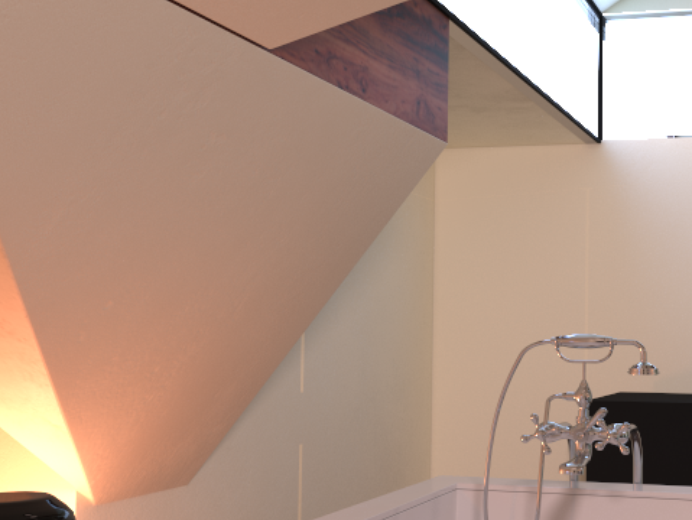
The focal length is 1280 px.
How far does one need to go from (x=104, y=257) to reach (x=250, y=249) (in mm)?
565

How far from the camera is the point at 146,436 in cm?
334

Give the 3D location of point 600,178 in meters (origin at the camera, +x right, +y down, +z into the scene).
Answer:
(1.18, -0.38, 5.89)

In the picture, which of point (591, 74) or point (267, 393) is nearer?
point (267, 393)

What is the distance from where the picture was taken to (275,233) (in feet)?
10.2

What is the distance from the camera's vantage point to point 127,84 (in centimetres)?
221

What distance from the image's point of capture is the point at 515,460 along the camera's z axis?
19.5 feet

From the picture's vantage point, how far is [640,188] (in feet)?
19.1

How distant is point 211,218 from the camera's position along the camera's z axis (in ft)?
9.14

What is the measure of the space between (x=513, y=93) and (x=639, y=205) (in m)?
1.34

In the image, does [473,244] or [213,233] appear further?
[473,244]

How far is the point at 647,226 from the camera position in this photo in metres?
5.79

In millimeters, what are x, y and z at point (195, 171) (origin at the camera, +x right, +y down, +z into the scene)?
(-297, -176, 2592)

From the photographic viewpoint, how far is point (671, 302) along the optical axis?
18.8 feet

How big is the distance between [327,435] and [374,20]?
2.18 m

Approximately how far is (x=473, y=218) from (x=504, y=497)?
126 inches

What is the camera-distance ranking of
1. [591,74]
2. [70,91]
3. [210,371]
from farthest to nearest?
[591,74]
[210,371]
[70,91]

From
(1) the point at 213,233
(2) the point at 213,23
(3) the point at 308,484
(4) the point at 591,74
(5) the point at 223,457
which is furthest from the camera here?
(4) the point at 591,74

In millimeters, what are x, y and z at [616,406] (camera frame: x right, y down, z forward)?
(1005, 546, 4691)

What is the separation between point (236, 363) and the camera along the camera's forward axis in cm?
348

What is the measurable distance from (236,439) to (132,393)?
3.66 ft

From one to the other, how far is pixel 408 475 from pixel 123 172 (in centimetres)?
364
